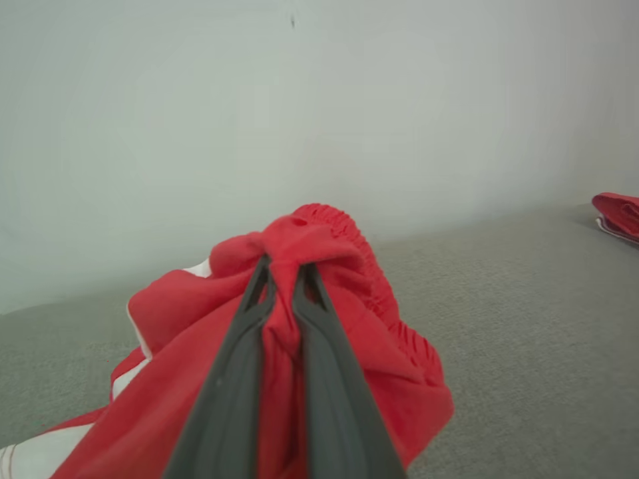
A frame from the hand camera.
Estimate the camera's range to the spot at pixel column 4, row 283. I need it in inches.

15.4

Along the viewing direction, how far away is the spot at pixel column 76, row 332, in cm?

26.4

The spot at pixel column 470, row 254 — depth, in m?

0.395

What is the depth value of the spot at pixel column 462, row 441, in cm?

21.1

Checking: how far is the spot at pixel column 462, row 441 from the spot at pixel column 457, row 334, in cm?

8.8

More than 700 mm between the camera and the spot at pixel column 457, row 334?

No.

